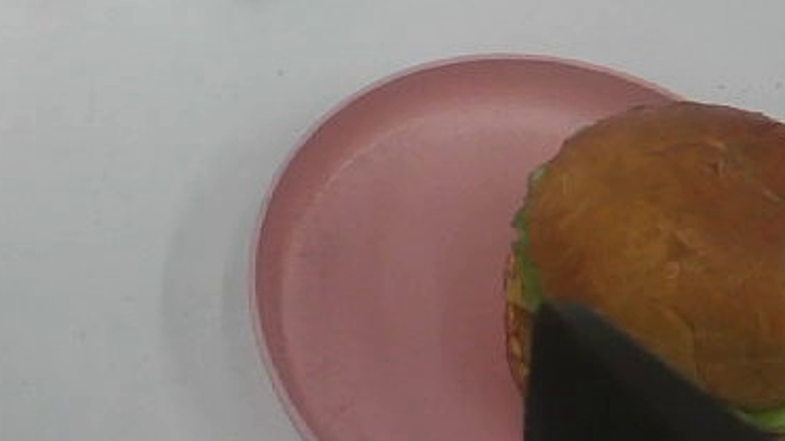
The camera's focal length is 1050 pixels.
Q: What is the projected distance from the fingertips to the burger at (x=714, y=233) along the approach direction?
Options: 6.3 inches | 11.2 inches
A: 6.3 inches
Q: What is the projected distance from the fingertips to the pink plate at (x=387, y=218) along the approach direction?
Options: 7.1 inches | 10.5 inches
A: 10.5 inches
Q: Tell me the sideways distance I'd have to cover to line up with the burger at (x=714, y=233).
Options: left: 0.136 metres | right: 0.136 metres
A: right: 0.136 metres
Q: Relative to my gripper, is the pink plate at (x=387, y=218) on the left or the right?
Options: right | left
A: right
